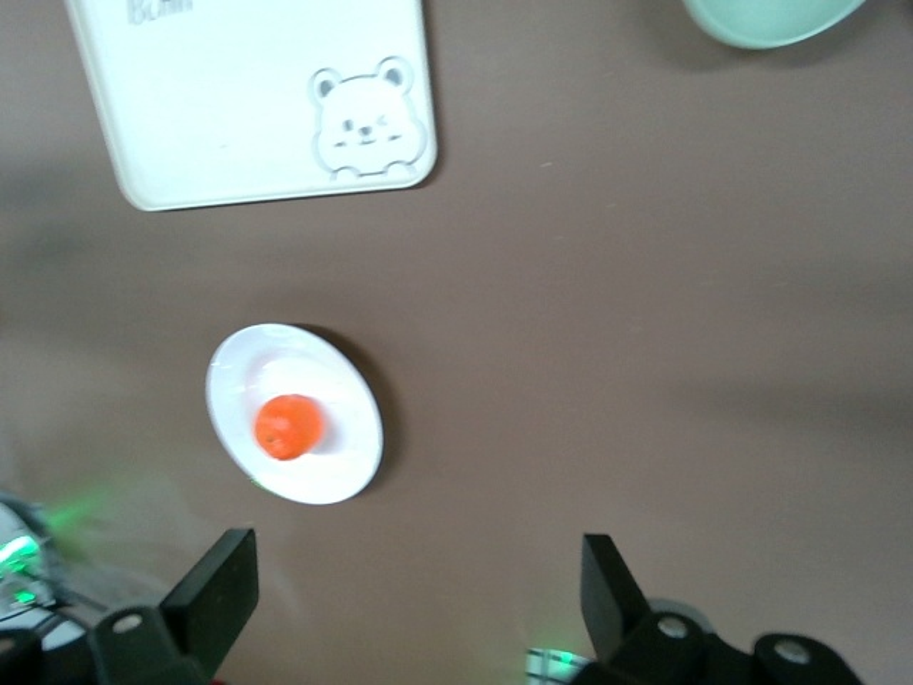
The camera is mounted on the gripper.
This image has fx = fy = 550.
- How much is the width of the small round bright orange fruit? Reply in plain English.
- Close to 7.5 cm.
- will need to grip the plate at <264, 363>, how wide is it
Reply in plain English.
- Just about 22.6 cm.
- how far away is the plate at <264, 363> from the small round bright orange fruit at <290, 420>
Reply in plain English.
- Around 8.2 cm.
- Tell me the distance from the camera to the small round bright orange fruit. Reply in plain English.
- The depth is 60.0 cm.
